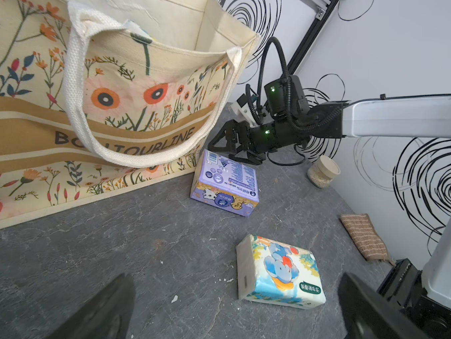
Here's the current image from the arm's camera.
gripper-frame up/down to the canvas bag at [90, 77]	up: 5.3 cm
the elephant tissue pack at [278, 274] approach depth from the gripper tips	18.2 cm
the purple pack at [225, 186] left/right of gripper	left
the purple pack at [225, 186] depth along approach from the gripper tips	31.5 cm
required lateral move for the canvas bag	left
TCP advance needed to reach the canvas bag	15.6 cm
the elephant tissue pack at [278, 274] lateral side vs the fingertips	right
